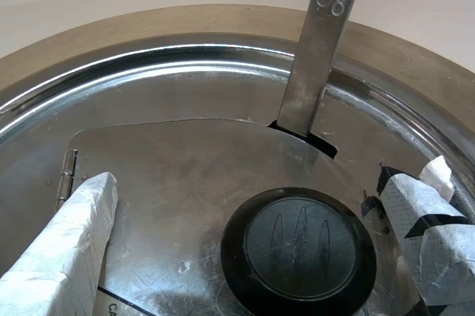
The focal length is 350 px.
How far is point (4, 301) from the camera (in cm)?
7.1
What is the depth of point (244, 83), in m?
0.169
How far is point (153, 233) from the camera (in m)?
0.120
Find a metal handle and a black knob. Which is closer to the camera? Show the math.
Metal handle: at (323, 18), depth ≈ 12.7 cm
Black knob: at (297, 245), depth ≈ 10.1 cm
Comparison: 10.1 < 12.7
Closer to the camera: black knob
